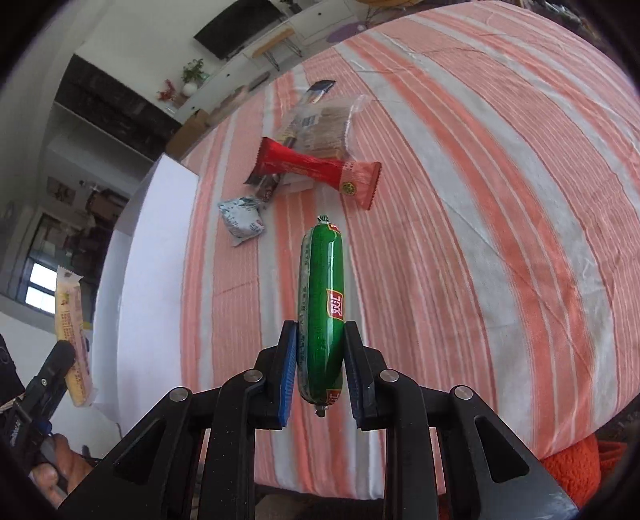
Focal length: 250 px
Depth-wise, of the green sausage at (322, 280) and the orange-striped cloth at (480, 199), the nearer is the green sausage.
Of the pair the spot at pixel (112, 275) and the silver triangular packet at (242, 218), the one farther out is the spot at pixel (112, 275).
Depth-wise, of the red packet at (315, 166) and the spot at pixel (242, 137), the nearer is the red packet at (315, 166).
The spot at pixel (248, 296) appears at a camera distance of 252 millimetres.
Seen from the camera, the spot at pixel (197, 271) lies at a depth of 333 millimetres.
